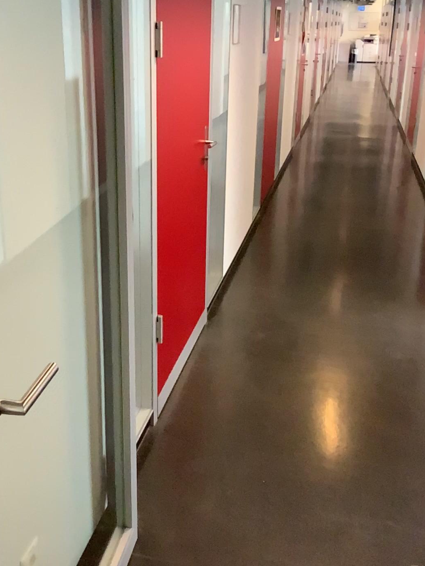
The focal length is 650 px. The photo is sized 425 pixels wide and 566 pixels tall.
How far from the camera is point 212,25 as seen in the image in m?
3.12

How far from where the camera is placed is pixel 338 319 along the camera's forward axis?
12.4 ft

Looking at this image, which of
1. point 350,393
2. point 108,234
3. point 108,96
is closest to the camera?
point 108,96

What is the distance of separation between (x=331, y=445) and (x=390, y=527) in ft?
1.52

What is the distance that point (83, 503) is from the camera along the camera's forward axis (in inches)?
78.5

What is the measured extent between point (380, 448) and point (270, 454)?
0.45 m

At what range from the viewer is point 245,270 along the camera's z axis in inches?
174

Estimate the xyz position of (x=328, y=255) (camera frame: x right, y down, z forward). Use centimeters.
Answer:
(84, -20, 472)

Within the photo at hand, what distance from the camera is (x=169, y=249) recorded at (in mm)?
2723

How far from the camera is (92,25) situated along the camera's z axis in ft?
5.01

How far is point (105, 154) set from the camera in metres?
1.64

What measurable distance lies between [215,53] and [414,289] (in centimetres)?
200

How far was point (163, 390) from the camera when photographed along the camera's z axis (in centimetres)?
292

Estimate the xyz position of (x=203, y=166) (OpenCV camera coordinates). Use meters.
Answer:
(-0.05, -0.58, 3.22)

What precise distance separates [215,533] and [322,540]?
35 centimetres

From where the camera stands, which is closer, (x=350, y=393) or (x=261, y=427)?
(x=261, y=427)

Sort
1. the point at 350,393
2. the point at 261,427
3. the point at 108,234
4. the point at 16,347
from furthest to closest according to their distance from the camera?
1. the point at 350,393
2. the point at 261,427
3. the point at 108,234
4. the point at 16,347

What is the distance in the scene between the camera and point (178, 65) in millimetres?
2554

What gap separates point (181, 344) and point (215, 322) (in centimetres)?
57

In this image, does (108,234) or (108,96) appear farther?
(108,234)

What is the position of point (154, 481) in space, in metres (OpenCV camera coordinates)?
(-0.22, 0.73, 2.47)

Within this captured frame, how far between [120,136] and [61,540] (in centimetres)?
112
